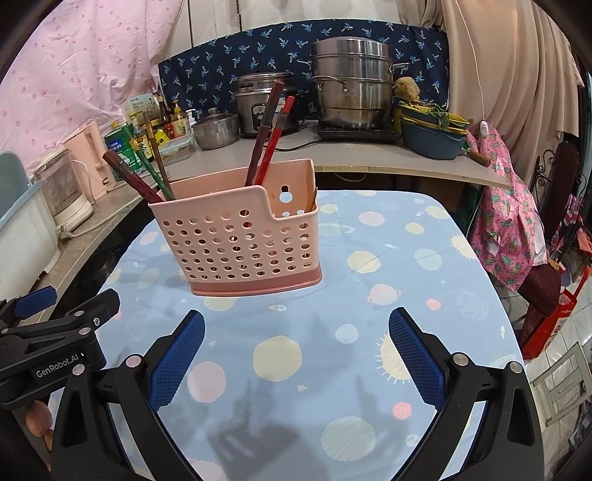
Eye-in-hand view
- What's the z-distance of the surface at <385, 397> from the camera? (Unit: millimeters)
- 176 mm
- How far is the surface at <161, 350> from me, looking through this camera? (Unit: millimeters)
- 73 mm
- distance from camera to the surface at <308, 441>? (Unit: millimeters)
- 153 mm
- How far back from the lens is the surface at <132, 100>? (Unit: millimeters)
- 708 mm
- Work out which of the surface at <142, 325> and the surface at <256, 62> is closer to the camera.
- The surface at <142, 325>
